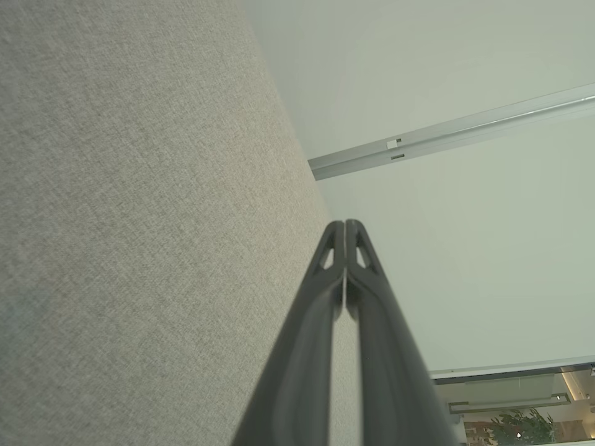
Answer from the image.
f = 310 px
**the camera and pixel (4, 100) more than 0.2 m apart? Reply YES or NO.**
NO

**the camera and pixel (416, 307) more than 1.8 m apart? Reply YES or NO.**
NO

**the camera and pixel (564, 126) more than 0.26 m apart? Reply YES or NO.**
YES

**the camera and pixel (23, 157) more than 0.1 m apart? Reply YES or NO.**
YES

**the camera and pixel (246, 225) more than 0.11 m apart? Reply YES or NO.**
YES

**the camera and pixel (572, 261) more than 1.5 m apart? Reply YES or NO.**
NO

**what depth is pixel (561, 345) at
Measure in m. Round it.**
Approx. 0.90 m

